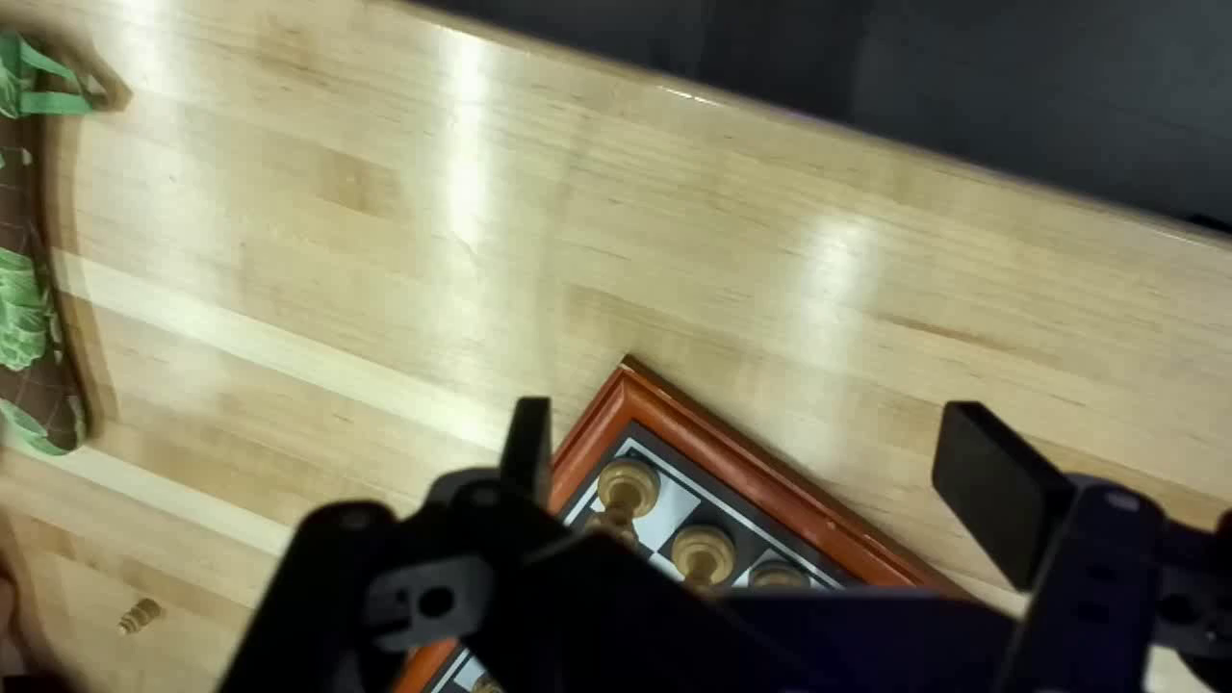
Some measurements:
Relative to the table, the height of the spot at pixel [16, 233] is 1.9 centimeters.
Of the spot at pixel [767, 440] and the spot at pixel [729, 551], the spot at pixel [767, 440] is lower.
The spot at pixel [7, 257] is 2.3 centimeters above the table.
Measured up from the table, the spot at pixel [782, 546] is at 2.0 centimeters.
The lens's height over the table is 31.0 centimeters.
